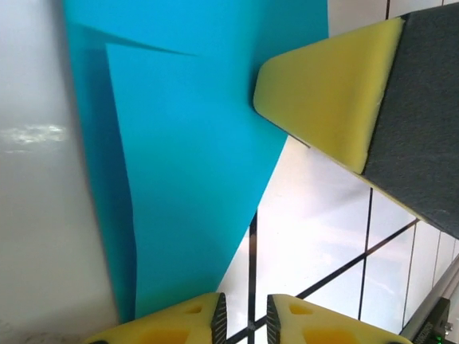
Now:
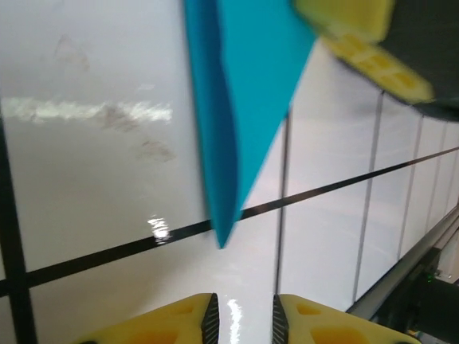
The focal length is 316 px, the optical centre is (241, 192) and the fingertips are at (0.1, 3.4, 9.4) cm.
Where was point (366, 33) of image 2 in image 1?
[346, 165]
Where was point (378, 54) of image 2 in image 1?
[362, 178]
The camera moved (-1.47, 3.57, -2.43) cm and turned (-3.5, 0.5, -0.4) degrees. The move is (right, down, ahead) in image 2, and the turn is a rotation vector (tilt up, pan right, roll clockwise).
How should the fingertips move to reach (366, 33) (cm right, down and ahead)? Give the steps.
Same point in image 1: (346, 165)
Lens distortion: small
With the camera's turn undone = (346, 165) rotated by (3.5, -0.5, 0.4) degrees = (344, 146)
Parallax in y = 146 - 33 = 113 px
Pixels from centre = 146 - 192 = -46 px
Depth = (focal length * move down - pixels from centre * move ahead) / parallax = (316 * 3.57 - (-46) * (-2.43)) / 113 = (1128.12 - 111.78) / 113 = 1016.34 / 113 = 9.0 cm
Right of the camera = (x - centre x) * depth / focal length = (366 - 241) * 9.0 / 316 = 3.6 cm
Down from the camera = (y - centre y) * depth / focal length = (33 - 192) * 9.0 / 316 = -4.5 cm
From the fingertips = (right, down, depth) - fingertips = (3.6, -4.5, 9.0) - (0.1, 3.4, 9.4) = (3.5, -7.9, -0.4) cm
Between the fingers? no
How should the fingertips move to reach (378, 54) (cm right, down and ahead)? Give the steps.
Same point in image 1: (362, 178)
Lens distortion: small
With the camera's turn undone = (362, 178) rotated by (3.5, -0.5, 0.4) degrees = (360, 159)
Parallax in y = 159 - 54 = 105 px
Pixels from centre = 159 - 192 = -33 px
Depth = (focal length * move down - pixels from centre * move ahead) / parallax = (316 * 3.57 - (-33) * (-2.43)) / 105 = (1128.12 - 80.19) / 105 = 1047.93 / 105 = 10.0 cm
Right of the camera = (x - centre x) * depth / focal length = (378 - 241) * 10.0 / 316 = 4.3 cm
Down from the camera = (y - centre y) * depth / focal length = (54 - 192) * 10.0 / 316 = -4.4 cm
From the fingertips = (right, down, depth) - fingertips = (4.3, -4.4, 10.0) - (0.1, 3.4, 9.4) = (4.2, -7.8, 0.6) cm
Between the fingers? no
